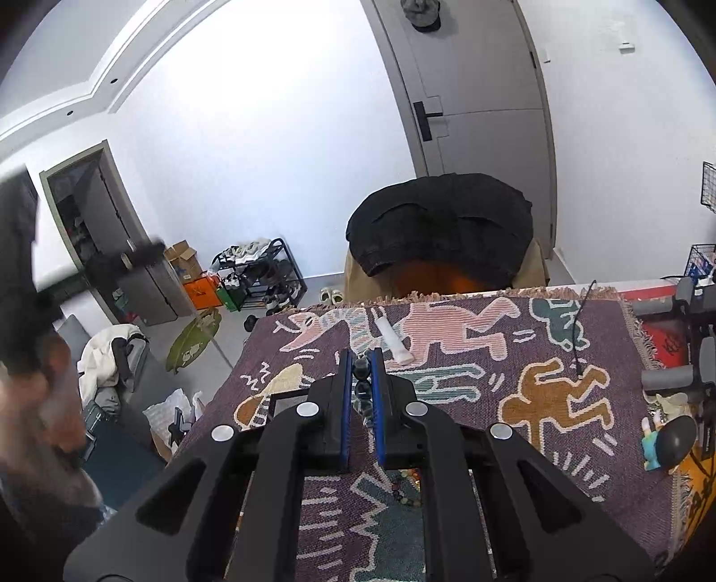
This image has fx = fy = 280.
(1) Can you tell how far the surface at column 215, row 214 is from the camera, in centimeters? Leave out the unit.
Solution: 197.8
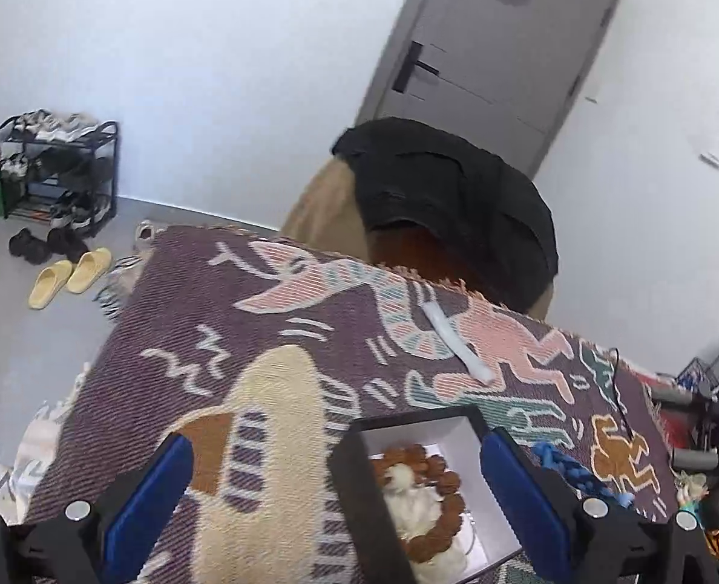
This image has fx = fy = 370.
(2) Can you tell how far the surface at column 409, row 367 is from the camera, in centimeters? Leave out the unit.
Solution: 35.6
